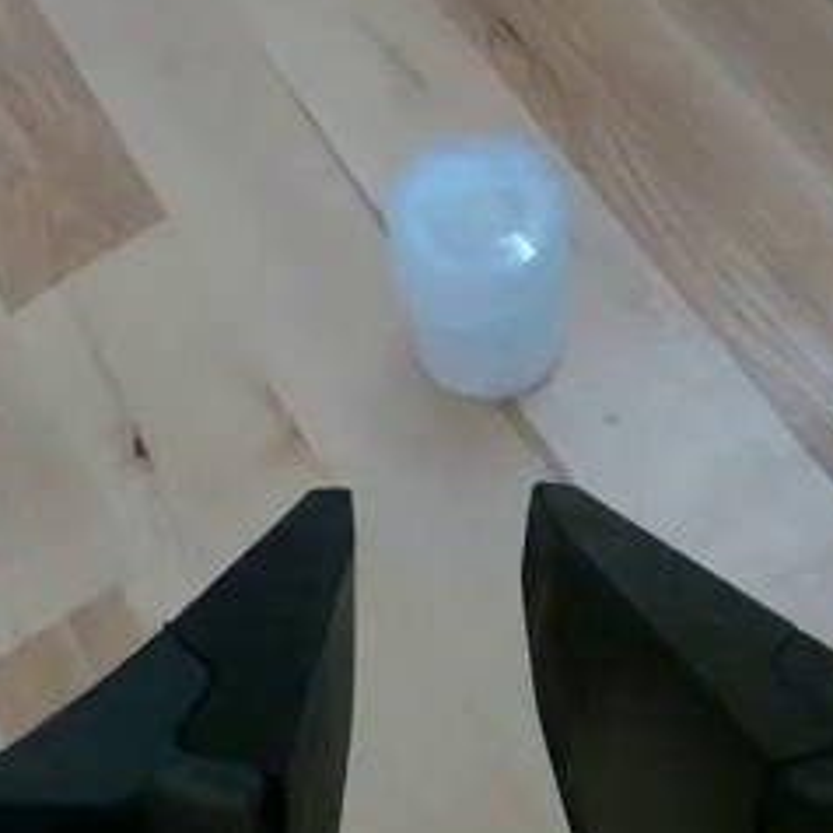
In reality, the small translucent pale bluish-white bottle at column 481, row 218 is 32 millimetres wide.
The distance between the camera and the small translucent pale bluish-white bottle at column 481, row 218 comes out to 204 millimetres.
